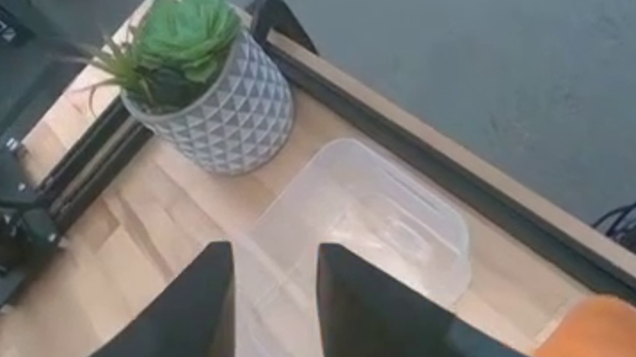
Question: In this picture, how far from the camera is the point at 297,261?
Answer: approx. 20.8in

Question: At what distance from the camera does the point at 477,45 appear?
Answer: approx. 60.6in

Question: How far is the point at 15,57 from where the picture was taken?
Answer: approx. 80.0in

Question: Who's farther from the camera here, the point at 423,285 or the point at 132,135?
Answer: the point at 132,135

